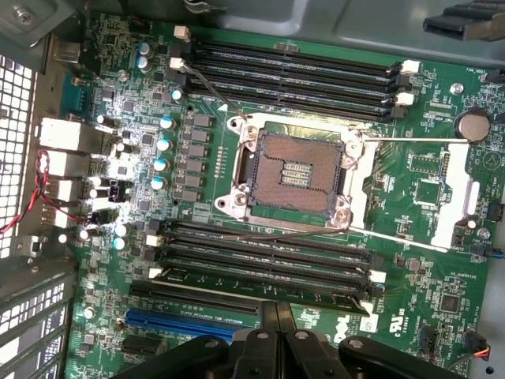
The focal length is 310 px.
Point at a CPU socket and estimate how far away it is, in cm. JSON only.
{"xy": [296, 174], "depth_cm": 21.6}
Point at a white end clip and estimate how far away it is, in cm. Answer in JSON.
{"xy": [378, 276], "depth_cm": 20.0}
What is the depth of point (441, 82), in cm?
21.2
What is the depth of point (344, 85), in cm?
21.1
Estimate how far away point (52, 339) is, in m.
0.209
